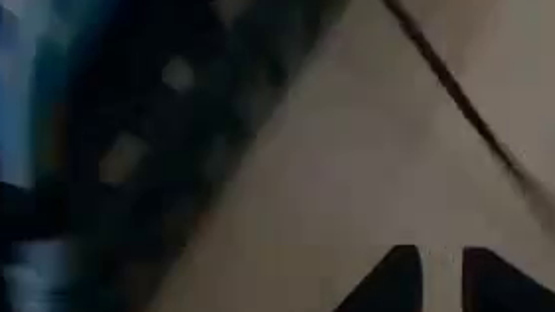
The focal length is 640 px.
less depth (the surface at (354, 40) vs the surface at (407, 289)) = the surface at (407, 289)
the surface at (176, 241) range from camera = 15.8 cm
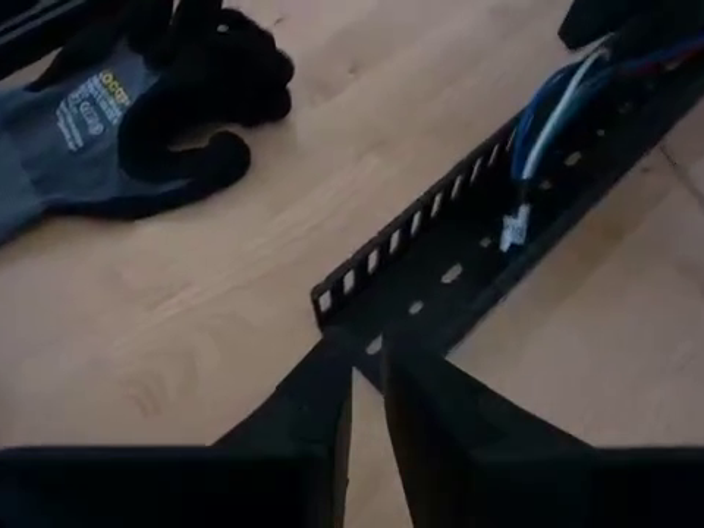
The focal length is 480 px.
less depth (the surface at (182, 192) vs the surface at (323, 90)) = the surface at (182, 192)
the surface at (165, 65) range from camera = 24.1 cm
